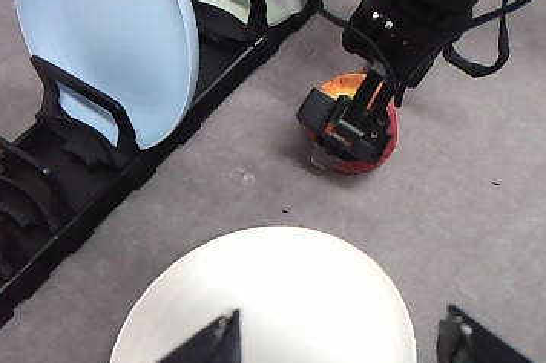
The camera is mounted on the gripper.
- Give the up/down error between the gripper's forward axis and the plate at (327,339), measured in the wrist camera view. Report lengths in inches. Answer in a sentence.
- In the gripper's frame, the plate at (327,339) sits relative to its pointing line, up or down, at 7.7 in down.
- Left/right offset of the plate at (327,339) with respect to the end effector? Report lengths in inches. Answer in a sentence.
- Laterally, the plate at (327,339) lies away from the gripper tips by 0.4 in to the left.
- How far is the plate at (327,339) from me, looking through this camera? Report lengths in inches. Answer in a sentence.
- The z-distance from the camera to the plate at (327,339) is 19.1 in.
